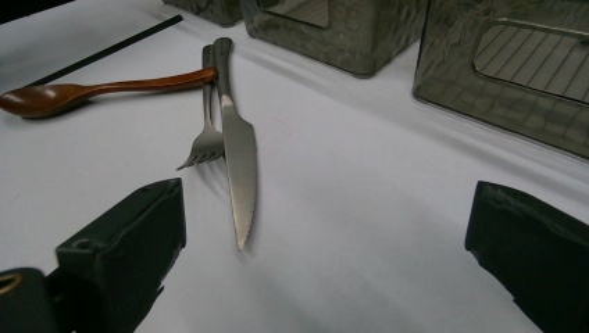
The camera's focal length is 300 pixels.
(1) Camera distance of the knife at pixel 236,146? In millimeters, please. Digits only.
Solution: 195
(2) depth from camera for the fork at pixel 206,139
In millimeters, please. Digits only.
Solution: 206
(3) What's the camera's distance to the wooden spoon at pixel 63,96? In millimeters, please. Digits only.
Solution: 244
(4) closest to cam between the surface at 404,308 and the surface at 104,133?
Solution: surface at 404,308
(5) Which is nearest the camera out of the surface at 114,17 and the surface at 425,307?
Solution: surface at 425,307
